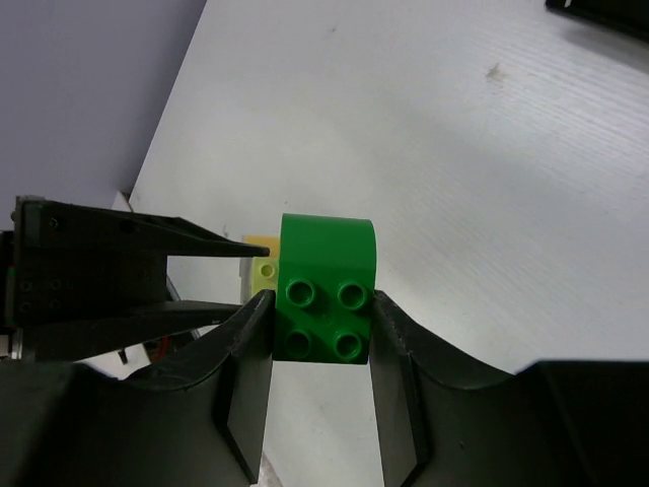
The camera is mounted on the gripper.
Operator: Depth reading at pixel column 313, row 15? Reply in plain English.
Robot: Looks like 442 millimetres.
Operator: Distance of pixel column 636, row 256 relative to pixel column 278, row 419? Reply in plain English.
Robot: Roughly 358 millimetres in a straight line.
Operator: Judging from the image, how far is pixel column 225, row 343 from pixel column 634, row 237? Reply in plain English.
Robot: Around 263 millimetres, point to point.
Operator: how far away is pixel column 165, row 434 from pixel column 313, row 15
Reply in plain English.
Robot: 478 millimetres
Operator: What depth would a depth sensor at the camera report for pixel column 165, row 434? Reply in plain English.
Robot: About 53 millimetres.
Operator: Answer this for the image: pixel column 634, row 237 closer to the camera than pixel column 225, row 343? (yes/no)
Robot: no
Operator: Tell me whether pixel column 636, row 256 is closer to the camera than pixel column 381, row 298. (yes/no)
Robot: no
